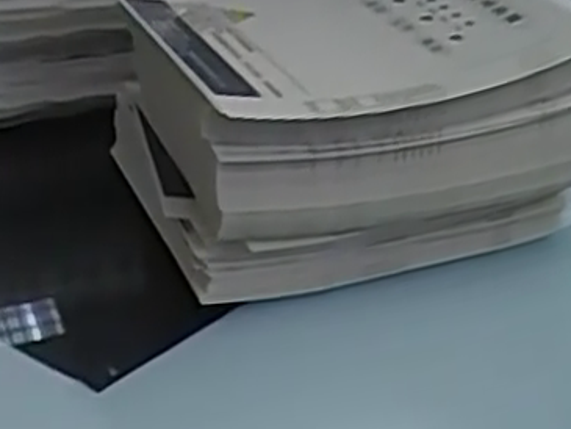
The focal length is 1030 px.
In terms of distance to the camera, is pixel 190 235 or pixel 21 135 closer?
pixel 190 235

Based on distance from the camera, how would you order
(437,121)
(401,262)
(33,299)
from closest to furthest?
(437,121) → (401,262) → (33,299)

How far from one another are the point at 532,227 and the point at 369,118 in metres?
0.116

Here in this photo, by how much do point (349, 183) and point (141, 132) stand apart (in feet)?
0.430

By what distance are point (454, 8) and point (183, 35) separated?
12.8cm

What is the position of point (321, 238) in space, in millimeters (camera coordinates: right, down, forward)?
(14, 10, 413)

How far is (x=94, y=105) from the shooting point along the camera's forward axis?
1.767ft

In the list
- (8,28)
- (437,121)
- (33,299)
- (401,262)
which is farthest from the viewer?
(33,299)

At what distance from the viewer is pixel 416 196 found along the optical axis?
0.414 m

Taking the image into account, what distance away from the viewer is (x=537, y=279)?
0.469 metres

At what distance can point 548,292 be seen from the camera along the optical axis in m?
0.468

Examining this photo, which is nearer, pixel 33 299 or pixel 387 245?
pixel 387 245

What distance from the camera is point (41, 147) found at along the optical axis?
1.787ft

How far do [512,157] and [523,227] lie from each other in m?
0.052

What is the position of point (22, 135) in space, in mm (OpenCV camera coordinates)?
(-136, -41, 540)

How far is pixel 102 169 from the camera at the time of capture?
555 millimetres

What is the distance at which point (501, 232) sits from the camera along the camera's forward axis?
46.1 cm

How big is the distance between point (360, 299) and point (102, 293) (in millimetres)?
193

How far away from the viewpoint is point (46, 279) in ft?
1.874

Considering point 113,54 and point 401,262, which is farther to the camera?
point 113,54

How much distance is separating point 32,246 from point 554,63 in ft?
0.956

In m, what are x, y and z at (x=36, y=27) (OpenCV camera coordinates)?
(-0.119, -0.090, 0.503)

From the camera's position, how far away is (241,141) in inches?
14.94
